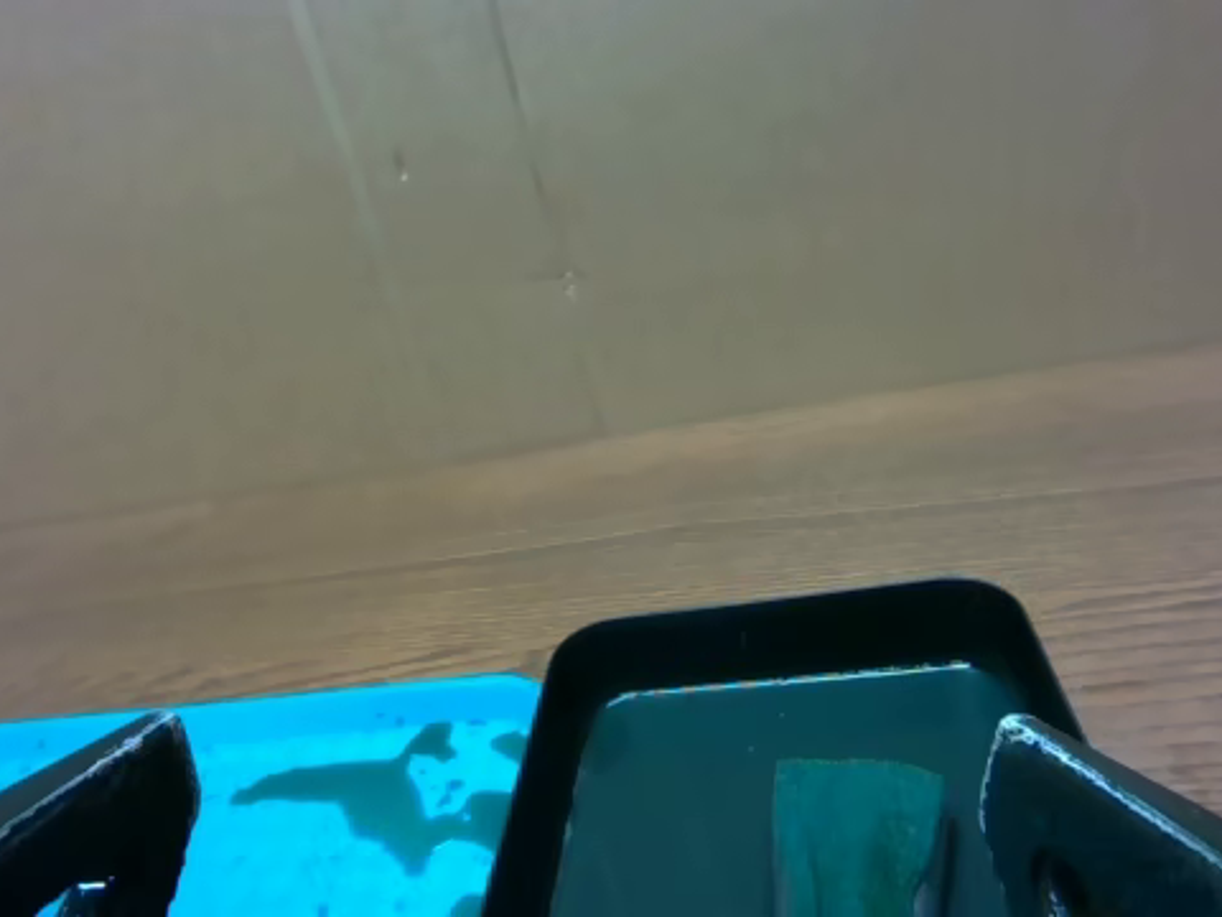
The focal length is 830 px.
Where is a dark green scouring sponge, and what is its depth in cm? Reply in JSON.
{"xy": [861, 829], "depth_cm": 25.2}
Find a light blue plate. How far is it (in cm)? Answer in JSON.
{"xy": [357, 778], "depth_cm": 37.3}
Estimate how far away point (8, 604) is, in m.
0.67
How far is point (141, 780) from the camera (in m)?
0.08
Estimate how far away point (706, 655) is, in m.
0.36
